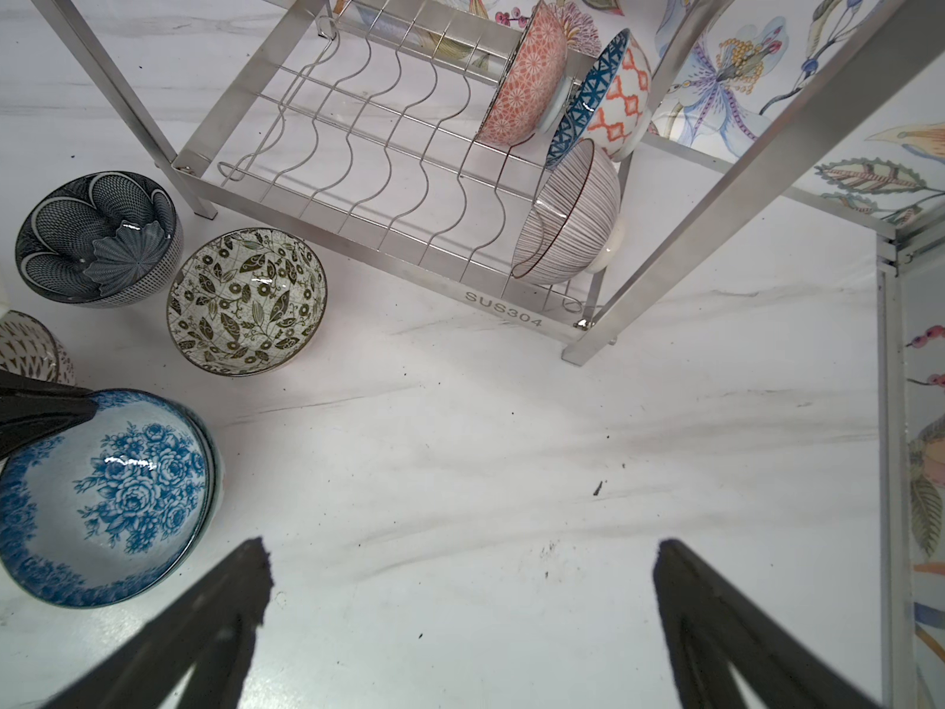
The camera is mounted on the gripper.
Which sideways direction should the gripper take to stay clear of the striped bowl at <573, 215>?
left

In the image, going from the pink bowl at <534, 70> to the striped bowl at <573, 215>, is the direction up or down?
down

How should the gripper move sideways to get away from the pink bowl at <534, 70>: to the left or to the right?
left

Does forward motion of 790 mm put the gripper's fingertips on the near side of the point level with the pink bowl at <534, 70>?
no

